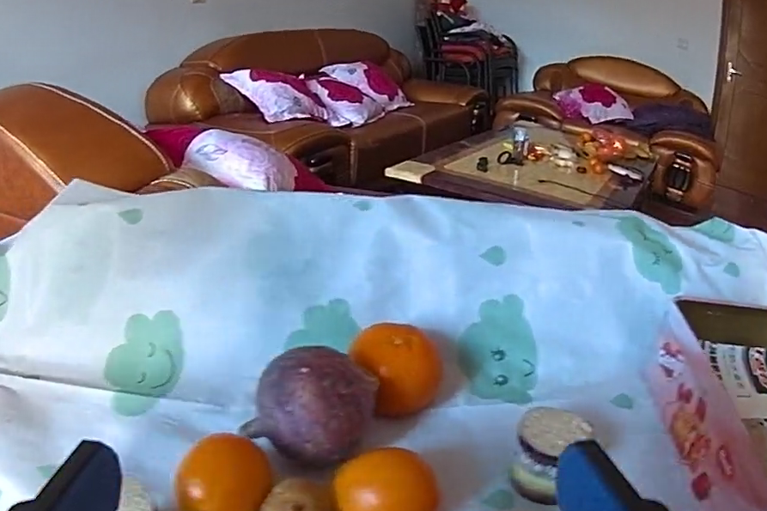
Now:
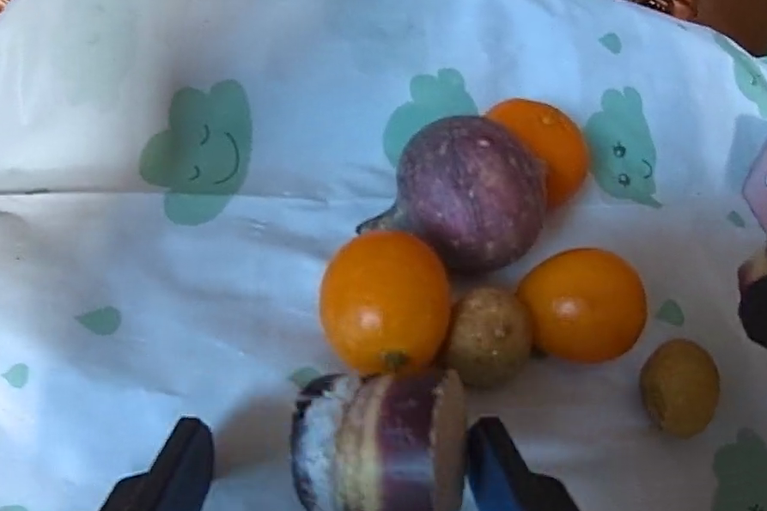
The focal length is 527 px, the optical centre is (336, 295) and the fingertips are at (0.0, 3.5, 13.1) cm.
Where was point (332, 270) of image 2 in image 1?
[187, 457]
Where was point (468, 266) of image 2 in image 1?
[303, 459]
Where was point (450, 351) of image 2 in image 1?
out of view
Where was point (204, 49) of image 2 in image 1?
[152, 284]
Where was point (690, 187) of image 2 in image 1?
[577, 377]
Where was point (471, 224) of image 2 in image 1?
[291, 430]
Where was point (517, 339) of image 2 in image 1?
out of view
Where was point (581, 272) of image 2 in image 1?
[374, 468]
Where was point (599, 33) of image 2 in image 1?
[481, 249]
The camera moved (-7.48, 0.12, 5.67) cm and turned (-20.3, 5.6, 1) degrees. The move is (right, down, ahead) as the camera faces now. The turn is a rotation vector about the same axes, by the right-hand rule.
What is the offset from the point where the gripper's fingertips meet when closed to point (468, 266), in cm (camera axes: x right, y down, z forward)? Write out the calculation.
Match in image 1: (303, 459)
Lens distortion: small
With the camera's turn undone = (303, 459) rotated by (20.3, -5.6, -1) degrees = (254, 269)
Disparity in x = 254 - 468 = -214 px
Pixels from centre = 254 - 336 = -82 px
Depth = (focal length * move right - pixels from centre * move ahead) / disparity = (527 * (-7.48) - (-82) * 5.67) / (-214) = (-3941.96 - (-464.94)) / (-214) = -3477.02 / (-214) = 16.2 cm
Right of the camera = (x - centre x) * depth / focal length = (468 - 336) * 16.2 / 527 = 4.1 cm
Down from the camera = (y - centre y) * depth / focal length = (266 - 295) * 16.2 / 527 = -0.9 cm
Offset = (right, down, depth) - fingertips = (4.1, -0.9, 16.2) - (0.0, 3.5, 13.1) = (4.1, -4.4, 3.1) cm
Would the fingertips close on that exact spot? no
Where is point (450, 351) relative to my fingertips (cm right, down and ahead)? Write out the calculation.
Match in image 1: out of view, so can't triangulate
Depth by eye ≈ 13.5 cm
Right of the camera = (x - centre x) * depth / focal length = (450 - 336) * 13.5 / 527 = 2.9 cm
Down from the camera = (y - centre y) * depth / focal length = (351 - 295) * 13.5 / 527 = 1.4 cm
Offset = (right, down, depth) - fingertips = (2.9, 1.4, 13.5) - (0.0, 3.5, 13.1) = (2.9, -2.1, 0.4) cm
Would the fingertips close on that exact spot? no
